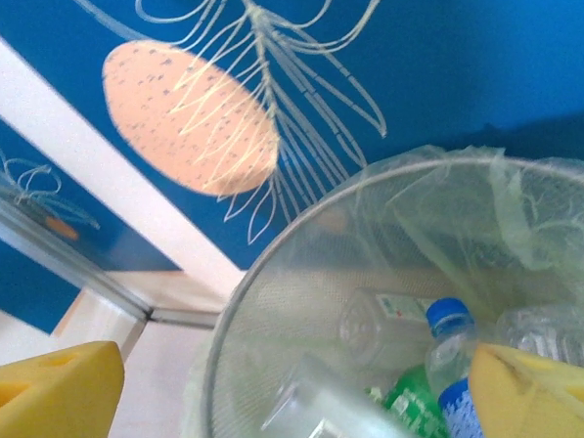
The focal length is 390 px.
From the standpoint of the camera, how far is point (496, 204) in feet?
0.79

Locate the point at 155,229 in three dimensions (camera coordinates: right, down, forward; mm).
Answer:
(-189, 14, 530)

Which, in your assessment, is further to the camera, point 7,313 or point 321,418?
point 7,313

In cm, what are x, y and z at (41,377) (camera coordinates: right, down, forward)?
(-4.7, 3.0, 7.1)

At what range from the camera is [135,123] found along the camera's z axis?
1.186ft

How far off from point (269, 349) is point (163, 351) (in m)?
0.51

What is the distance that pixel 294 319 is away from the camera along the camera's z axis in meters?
0.30

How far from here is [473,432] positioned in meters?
0.21

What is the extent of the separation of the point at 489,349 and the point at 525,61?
0.19 meters

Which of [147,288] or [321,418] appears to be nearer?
[321,418]

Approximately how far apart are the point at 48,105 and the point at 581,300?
0.49 metres

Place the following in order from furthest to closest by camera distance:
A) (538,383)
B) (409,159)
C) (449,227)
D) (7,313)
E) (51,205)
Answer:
(7,313), (51,205), (449,227), (409,159), (538,383)

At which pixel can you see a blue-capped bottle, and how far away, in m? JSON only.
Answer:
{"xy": [447, 346], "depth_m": 0.261}

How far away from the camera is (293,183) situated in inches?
14.00

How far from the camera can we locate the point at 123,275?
738 mm

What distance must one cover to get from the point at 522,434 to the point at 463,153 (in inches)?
8.05

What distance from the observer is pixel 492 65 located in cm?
21.5

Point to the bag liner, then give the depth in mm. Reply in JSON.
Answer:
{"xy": [449, 204], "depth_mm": 276}

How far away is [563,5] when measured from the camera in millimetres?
183
